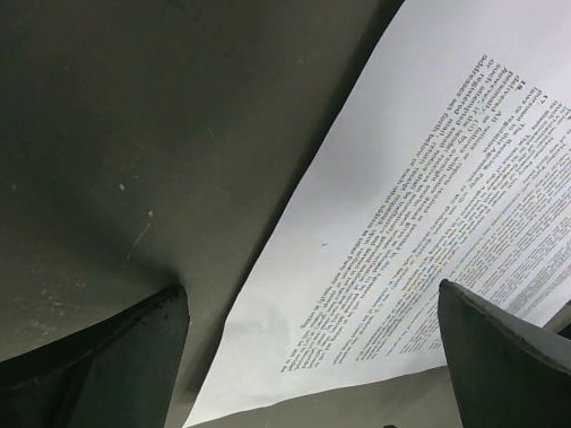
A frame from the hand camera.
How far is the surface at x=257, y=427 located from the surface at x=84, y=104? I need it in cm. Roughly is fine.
I get 21 cm.
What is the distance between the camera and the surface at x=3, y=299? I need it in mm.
I'd say 121 mm.
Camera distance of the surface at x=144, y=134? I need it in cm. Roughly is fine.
Roughly 11 cm.
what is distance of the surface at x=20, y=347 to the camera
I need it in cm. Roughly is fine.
I'd estimate 13 cm.
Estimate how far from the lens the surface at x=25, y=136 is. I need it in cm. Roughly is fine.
Looks like 10 cm.
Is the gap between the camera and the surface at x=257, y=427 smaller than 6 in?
no
